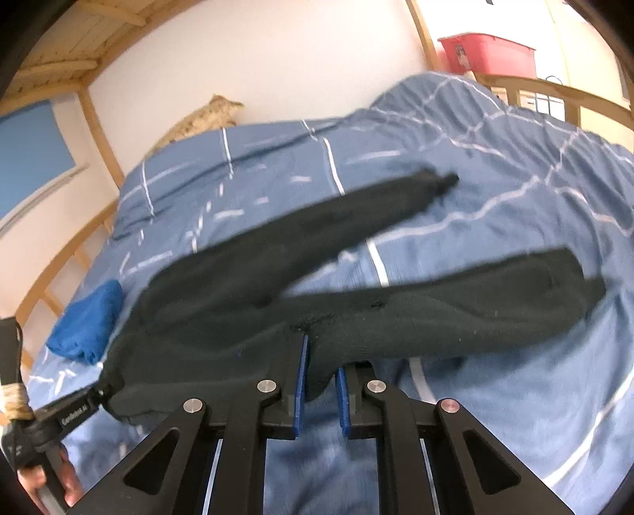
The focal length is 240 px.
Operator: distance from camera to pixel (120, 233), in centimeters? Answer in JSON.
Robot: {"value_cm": 74.6}
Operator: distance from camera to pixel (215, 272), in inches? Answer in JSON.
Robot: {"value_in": 13.0}
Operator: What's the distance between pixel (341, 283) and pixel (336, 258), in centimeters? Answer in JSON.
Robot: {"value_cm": 4.8}
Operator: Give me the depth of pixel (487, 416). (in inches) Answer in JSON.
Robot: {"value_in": 4.0}
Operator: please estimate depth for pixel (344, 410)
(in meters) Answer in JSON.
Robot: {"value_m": 0.070}
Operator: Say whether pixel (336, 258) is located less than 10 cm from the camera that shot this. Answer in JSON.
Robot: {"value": false}
